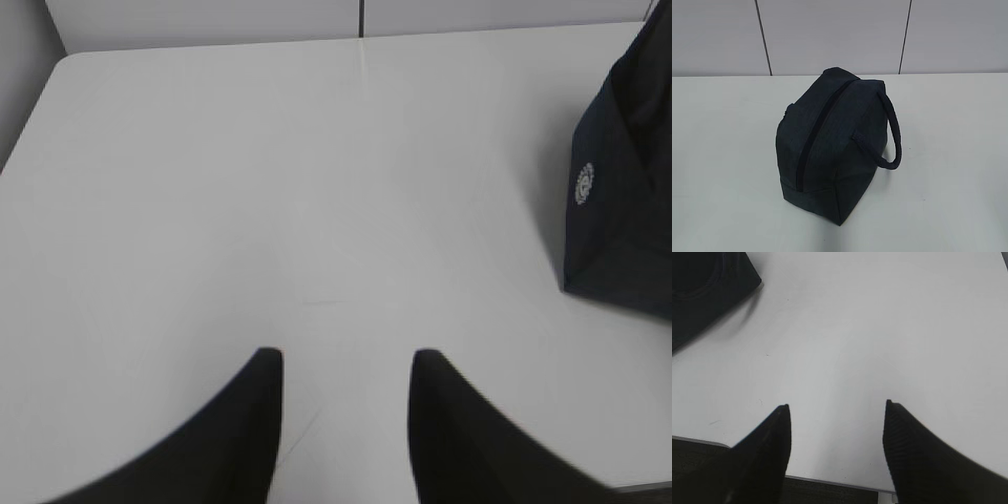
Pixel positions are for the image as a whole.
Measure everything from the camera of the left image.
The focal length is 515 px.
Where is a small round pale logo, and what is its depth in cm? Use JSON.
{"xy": [585, 184], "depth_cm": 41.8}
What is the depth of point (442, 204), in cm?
48.6
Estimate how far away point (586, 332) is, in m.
0.394
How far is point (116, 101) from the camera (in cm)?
59.9
